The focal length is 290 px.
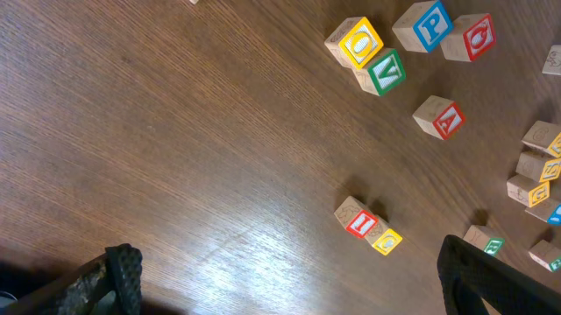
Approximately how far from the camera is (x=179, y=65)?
0.761ft

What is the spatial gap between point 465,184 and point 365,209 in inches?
6.28

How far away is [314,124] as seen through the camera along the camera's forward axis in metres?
0.28

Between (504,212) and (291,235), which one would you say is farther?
(504,212)

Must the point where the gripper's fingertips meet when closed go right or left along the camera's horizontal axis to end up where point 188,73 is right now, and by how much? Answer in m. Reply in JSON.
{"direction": "left", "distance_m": 0.076}

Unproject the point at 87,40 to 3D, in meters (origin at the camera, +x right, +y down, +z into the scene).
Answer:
(-0.144, -0.088, 0.210)

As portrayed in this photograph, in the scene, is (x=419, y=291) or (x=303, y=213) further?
(x=419, y=291)

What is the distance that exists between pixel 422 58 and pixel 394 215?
0.19 m

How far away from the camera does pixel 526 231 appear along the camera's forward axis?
17.52 inches

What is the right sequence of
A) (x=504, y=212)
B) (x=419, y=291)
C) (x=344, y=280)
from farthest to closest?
(x=419, y=291) → (x=504, y=212) → (x=344, y=280)

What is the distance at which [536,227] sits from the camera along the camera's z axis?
0.45 m

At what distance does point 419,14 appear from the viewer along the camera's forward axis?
0.24m

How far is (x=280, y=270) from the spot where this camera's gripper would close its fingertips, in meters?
0.28

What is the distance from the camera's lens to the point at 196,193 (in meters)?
0.28

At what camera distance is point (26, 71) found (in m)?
0.21

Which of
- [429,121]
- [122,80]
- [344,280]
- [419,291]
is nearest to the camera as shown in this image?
[122,80]

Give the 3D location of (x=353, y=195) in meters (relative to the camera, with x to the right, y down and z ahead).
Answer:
(0.084, 0.044, 0.330)

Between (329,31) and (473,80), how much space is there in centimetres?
18.0

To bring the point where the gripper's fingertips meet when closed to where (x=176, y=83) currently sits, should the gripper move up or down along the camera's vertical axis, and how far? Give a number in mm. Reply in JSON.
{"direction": "up", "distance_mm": 96}

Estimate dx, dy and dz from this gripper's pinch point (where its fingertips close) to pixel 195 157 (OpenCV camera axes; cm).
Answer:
(-7.9, -3.4, 17.2)

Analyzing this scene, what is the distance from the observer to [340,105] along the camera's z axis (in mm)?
281

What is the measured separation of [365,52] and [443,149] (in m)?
0.18

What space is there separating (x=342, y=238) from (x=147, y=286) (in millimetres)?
232

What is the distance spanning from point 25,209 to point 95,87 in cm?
13.1

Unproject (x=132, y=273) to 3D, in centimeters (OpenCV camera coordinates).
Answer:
(-4.5, 3.5, 8.5)

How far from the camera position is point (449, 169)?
35.1 cm
